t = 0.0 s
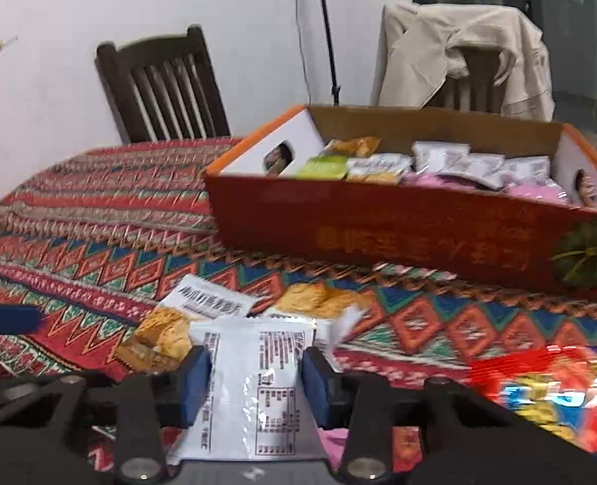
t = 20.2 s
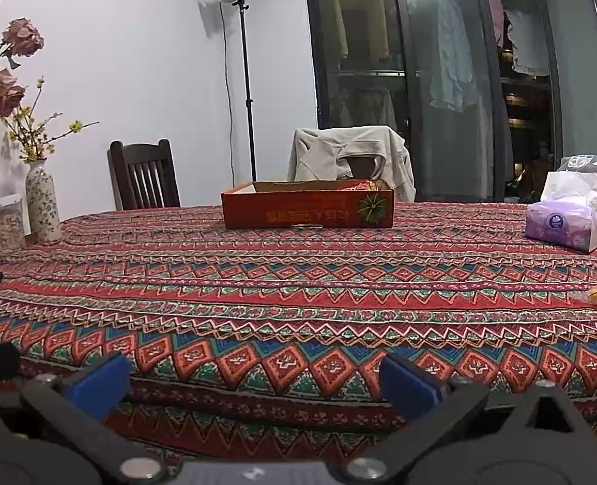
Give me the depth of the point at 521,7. Somewhere near 91.9 inches.
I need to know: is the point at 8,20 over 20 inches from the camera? yes
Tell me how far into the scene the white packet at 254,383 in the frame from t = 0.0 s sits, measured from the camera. Maybe 4.9 inches.
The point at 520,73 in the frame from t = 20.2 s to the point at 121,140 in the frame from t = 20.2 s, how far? Best guess: 118.7 inches.
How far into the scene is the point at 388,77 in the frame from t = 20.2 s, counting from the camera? Looks like 88.0 inches.
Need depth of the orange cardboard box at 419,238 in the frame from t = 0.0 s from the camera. About 9.7 inches from the camera.
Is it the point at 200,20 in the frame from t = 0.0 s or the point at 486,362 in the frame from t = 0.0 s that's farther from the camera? the point at 200,20 in the frame from t = 0.0 s
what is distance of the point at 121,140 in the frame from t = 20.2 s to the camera About 48.0 inches.
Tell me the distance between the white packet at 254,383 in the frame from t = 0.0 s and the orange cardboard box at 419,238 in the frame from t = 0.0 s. 6.4 inches
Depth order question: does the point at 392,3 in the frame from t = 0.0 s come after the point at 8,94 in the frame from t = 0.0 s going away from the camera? yes
